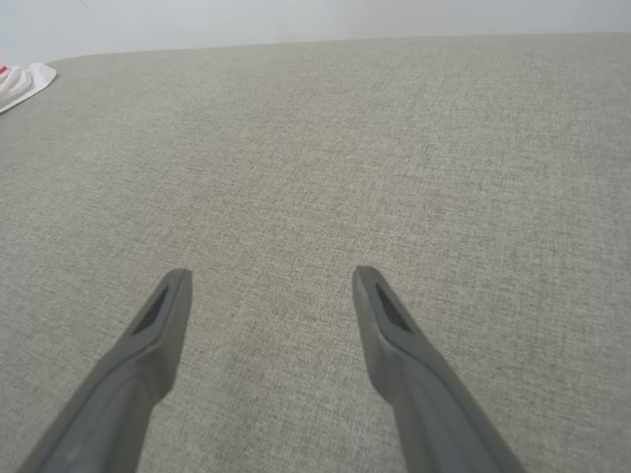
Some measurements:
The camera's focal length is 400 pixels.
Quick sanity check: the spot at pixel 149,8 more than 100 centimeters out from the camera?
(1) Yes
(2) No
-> (2) No
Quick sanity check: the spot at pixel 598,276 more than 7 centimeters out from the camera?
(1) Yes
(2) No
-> (1) Yes
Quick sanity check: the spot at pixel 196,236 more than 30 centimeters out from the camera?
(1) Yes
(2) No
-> (2) No
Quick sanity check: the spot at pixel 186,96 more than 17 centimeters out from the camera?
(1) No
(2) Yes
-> (2) Yes
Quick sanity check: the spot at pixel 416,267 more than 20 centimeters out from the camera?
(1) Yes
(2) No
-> (2) No
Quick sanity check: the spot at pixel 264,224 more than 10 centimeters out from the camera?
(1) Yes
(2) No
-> (1) Yes
